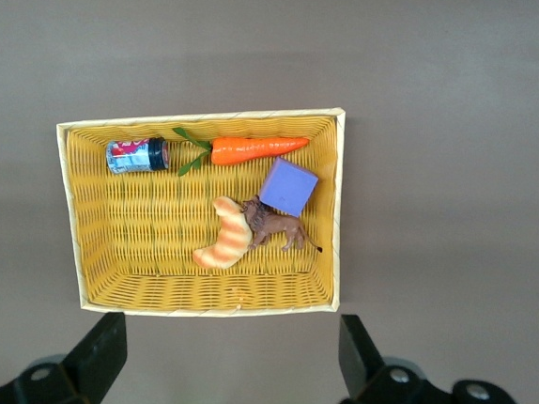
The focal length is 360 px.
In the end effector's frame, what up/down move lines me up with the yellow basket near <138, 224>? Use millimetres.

41 millimetres down

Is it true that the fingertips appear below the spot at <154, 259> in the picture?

yes

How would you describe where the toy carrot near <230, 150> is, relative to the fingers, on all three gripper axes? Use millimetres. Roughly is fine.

28 millimetres left, 74 millimetres up, 364 millimetres forward

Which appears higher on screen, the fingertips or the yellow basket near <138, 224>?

the yellow basket near <138, 224>

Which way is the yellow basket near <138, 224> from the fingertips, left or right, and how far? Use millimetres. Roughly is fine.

178 millimetres left

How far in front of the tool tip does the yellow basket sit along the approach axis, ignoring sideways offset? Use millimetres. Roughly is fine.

409 millimetres

